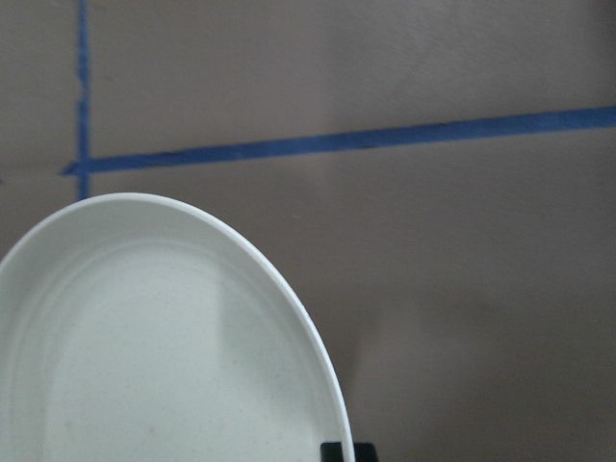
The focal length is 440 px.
- In terms of distance from the camera, does point column 171, row 369 exceed point column 463, row 373? Yes or no?
- No.
- In terms of distance from the camera, does point column 270, row 410 exceed point column 369, row 261? Yes or no?
- No.
- In terms of distance from the camera, does point column 246, row 428 exceed point column 348, row 287? Yes or no?
- No.
- From where this photo was taken, how far away is point column 477, row 190 in meters?
- 0.237 m.
- Tell me the distance between point column 348, row 287 and point column 270, row 410. Measure in meters.
- 0.095 m.
